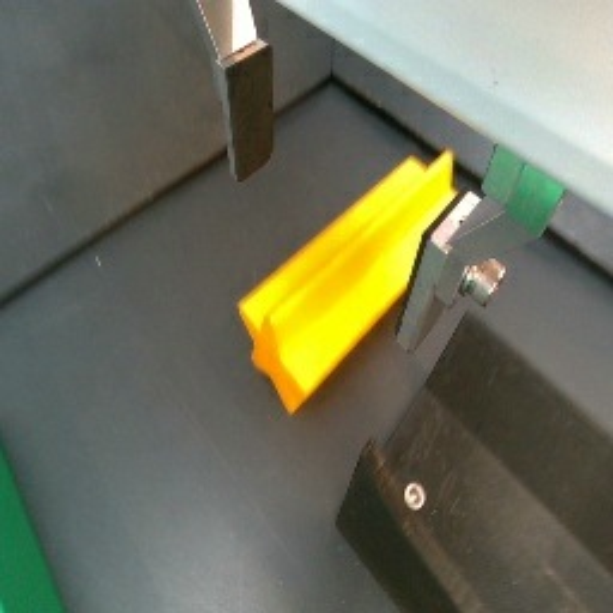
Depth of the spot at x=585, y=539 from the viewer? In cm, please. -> Roughly 17.6 cm.
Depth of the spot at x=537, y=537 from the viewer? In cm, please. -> Roughly 17.8 cm.
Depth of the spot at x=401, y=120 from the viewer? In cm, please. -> Roughly 32.8 cm.
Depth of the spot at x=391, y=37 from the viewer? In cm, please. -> Roughly 7.3 cm.
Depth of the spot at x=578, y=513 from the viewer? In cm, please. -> Roughly 17.8 cm.
